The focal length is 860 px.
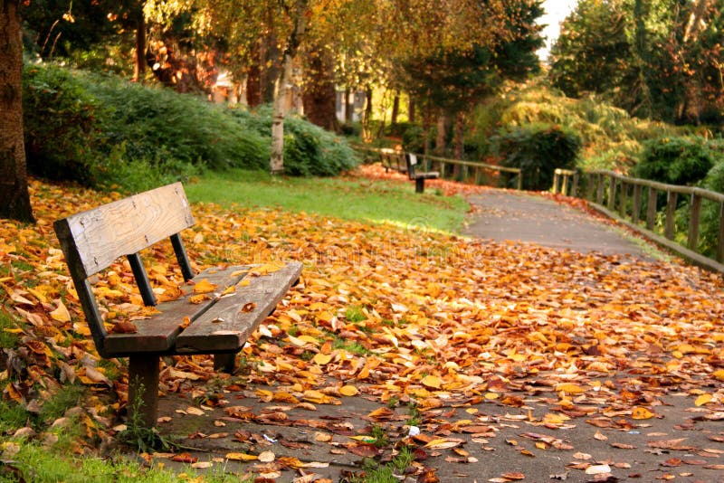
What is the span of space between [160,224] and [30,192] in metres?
5.87

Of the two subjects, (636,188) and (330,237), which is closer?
(330,237)

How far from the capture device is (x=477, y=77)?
32344 millimetres

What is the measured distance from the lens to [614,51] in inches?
1657

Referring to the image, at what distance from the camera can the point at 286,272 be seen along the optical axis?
5312 millimetres

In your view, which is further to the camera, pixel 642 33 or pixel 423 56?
pixel 642 33

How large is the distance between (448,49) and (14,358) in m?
25.3

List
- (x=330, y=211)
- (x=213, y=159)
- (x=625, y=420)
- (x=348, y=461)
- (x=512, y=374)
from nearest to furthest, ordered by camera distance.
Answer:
(x=348, y=461) → (x=625, y=420) → (x=512, y=374) → (x=330, y=211) → (x=213, y=159)

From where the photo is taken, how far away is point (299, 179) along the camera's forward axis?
20797mm

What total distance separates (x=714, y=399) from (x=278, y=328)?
2.83 meters

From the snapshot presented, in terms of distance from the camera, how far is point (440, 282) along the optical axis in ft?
29.2

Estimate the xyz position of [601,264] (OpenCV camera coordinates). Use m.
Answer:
(3.08, 0.30, 11.10)

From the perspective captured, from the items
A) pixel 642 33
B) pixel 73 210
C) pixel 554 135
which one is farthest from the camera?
pixel 642 33

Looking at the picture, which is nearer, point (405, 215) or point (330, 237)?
point (330, 237)

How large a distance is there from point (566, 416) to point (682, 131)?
1343 inches

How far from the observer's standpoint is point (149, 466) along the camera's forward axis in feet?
11.3

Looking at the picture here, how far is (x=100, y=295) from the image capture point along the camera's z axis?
5293mm

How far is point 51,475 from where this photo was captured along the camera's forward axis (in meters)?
2.97

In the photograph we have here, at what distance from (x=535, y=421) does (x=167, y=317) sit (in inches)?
77.9

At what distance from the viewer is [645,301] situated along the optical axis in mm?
8734

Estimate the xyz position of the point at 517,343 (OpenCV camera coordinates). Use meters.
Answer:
(1.17, 0.77, 6.48)

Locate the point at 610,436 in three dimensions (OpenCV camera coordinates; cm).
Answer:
(124, 97, 430)

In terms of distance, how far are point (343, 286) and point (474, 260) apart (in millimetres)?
3513
